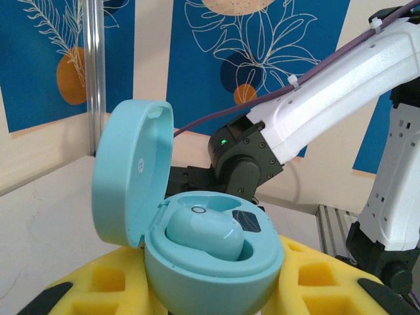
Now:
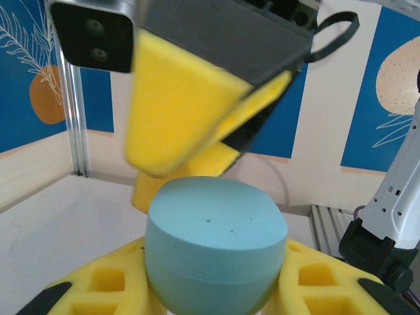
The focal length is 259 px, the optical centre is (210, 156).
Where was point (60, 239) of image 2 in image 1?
[77, 215]
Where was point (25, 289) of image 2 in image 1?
[46, 257]
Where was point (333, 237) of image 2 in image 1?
[338, 236]
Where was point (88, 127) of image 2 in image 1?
[107, 110]
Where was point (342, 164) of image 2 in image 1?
[354, 167]
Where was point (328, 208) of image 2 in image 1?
[336, 209]
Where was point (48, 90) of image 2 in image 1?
[73, 72]
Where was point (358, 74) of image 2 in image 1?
hidden
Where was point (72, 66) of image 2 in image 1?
[97, 50]
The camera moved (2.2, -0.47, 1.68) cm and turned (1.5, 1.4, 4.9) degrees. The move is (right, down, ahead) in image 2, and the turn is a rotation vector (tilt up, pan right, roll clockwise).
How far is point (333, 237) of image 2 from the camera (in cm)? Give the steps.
In image 1: (338, 236)
Lens distortion: small
With the camera's turn undone = (338, 236) rotated by (-1.5, -1.4, -4.9) degrees = (338, 232)
Parallax in x = 338 - 333 = 5 px, too small to triangulate
Depth by eye ≈ 58.4 cm
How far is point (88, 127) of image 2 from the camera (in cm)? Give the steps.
In image 1: (107, 110)
Lens distortion: small
With the camera's turn undone = (107, 110) rotated by (-1.5, -1.4, -4.9) degrees = (97, 126)
Parallax in x = 97 - 88 = 9 px, too small to triangulate
Depth by eye ≈ 81.3 cm
